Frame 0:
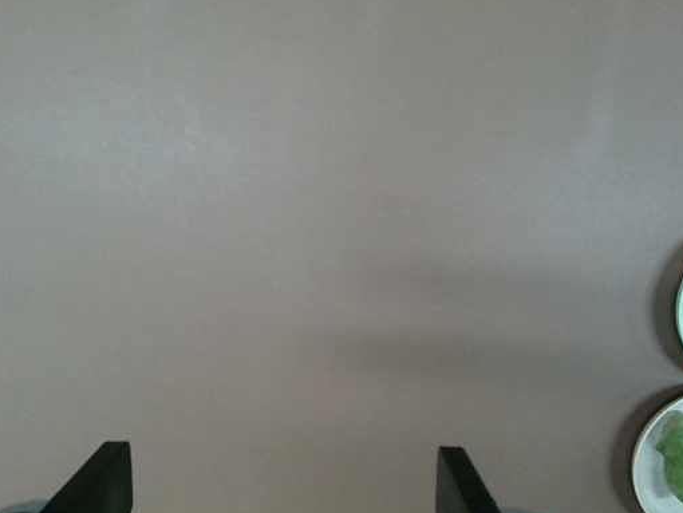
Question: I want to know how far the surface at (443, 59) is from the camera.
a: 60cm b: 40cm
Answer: a

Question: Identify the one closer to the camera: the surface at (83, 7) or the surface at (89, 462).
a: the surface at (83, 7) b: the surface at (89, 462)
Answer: b

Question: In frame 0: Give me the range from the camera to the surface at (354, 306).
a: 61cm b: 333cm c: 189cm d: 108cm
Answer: a

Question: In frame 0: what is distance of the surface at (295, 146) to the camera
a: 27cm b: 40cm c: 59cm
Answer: c

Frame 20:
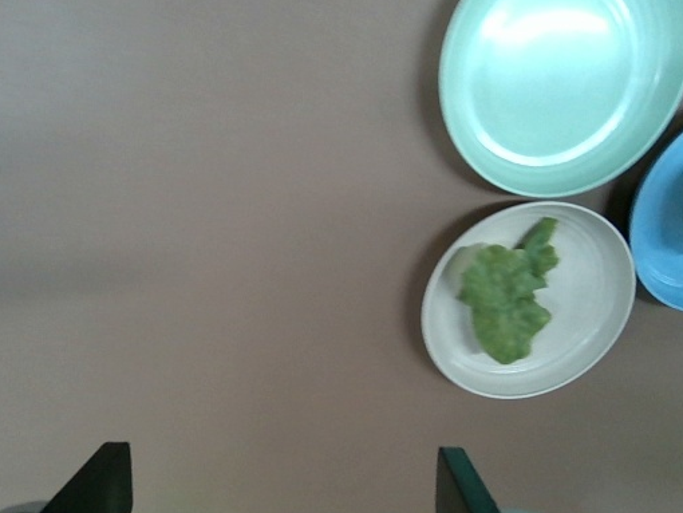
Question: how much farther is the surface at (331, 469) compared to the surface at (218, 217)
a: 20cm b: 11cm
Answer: b

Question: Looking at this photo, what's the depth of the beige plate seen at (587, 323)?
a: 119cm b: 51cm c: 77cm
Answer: b

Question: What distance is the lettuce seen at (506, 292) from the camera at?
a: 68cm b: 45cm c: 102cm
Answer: b

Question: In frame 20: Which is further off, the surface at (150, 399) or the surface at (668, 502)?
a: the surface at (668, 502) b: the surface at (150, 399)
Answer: a

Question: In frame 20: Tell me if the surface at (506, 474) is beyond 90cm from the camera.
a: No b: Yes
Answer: a

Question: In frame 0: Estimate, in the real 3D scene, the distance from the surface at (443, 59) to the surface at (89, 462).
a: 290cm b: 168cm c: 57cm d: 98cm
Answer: c

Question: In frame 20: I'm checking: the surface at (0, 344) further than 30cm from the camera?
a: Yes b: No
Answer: a

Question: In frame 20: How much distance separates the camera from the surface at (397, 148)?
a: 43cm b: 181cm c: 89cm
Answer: a

